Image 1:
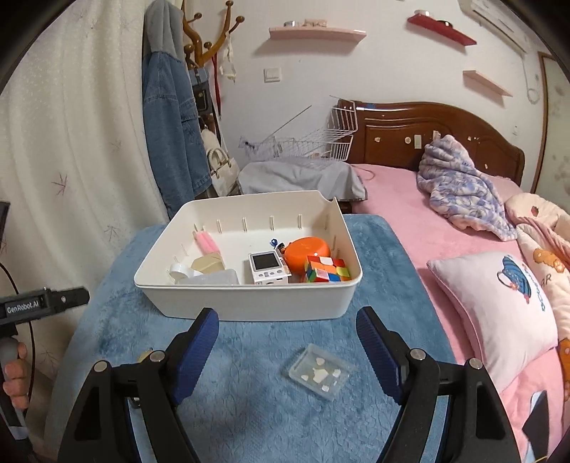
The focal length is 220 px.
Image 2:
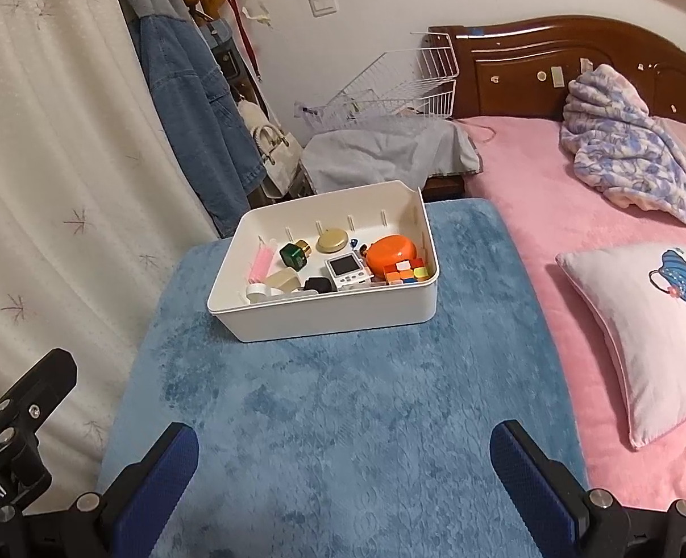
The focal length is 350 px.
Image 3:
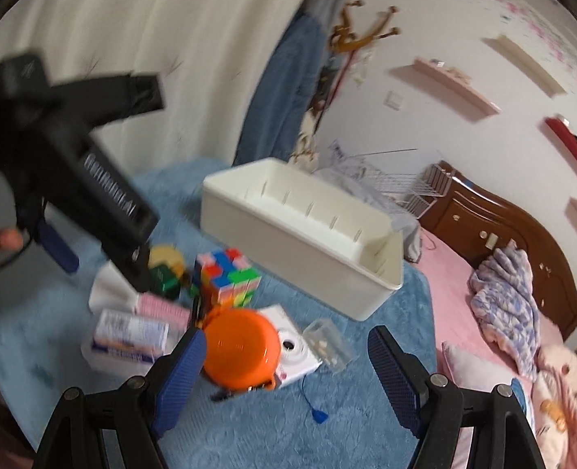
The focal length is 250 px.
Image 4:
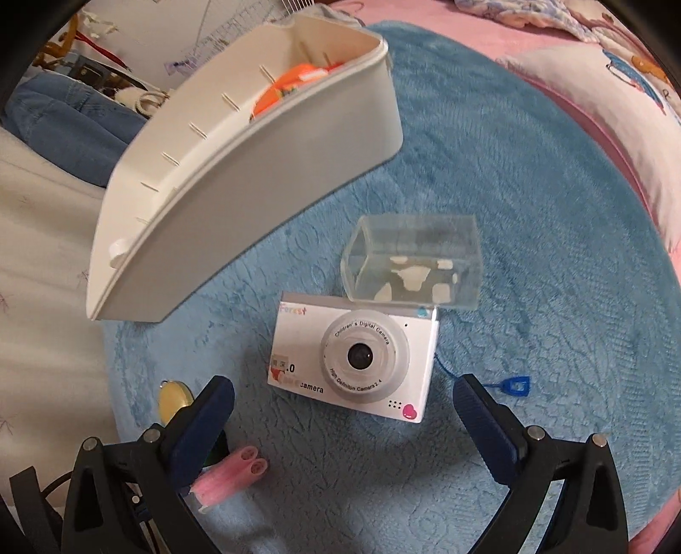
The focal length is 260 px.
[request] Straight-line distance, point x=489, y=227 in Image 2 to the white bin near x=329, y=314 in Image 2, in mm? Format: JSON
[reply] {"value_mm": 319}
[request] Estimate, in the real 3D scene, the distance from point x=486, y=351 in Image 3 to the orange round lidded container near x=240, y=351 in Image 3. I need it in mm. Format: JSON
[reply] {"value_mm": 867}
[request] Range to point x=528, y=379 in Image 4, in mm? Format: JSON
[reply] {"value_mm": 106}
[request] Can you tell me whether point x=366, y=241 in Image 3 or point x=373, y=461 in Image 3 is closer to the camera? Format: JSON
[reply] {"value": "point x=373, y=461 in Image 3"}
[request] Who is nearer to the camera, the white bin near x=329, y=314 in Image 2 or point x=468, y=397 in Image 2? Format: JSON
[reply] {"value": "point x=468, y=397 in Image 2"}
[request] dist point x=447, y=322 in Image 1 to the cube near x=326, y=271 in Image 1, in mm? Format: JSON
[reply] {"value_mm": 359}
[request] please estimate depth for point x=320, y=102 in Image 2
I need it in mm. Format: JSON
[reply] {"value_mm": 1213}
